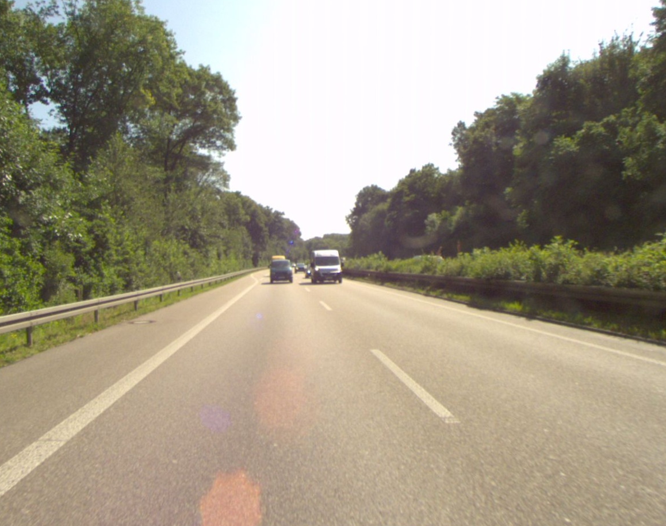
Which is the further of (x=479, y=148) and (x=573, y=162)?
(x=479, y=148)

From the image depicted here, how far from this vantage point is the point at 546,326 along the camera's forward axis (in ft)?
41.1

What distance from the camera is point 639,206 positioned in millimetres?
35384

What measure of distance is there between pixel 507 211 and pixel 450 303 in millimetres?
44882

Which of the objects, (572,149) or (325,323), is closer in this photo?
(325,323)

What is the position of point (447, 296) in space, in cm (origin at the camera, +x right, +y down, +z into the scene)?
(419, 130, 2056)

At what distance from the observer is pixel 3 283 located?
1232cm

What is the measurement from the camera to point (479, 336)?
35.8 feet

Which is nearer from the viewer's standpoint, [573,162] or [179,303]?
[179,303]

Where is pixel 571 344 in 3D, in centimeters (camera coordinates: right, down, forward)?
(415, 147, 983)

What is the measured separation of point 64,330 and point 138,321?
240 centimetres

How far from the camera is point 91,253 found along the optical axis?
62.8 ft

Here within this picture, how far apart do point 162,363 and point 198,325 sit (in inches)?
217

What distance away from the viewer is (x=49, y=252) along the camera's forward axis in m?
16.8

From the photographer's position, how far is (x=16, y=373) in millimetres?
8053

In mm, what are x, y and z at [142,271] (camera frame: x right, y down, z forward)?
(-9129, 384, 23874)

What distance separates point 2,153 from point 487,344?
14.0m

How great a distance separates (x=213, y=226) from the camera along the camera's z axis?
4751cm

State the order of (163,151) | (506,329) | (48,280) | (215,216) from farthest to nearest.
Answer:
(163,151) → (215,216) → (48,280) → (506,329)

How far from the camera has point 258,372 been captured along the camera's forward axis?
801 centimetres

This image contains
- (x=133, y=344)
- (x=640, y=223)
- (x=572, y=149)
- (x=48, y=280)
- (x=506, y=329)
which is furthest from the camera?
(x=572, y=149)

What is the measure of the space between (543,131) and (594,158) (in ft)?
29.4

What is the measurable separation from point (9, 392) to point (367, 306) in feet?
42.6
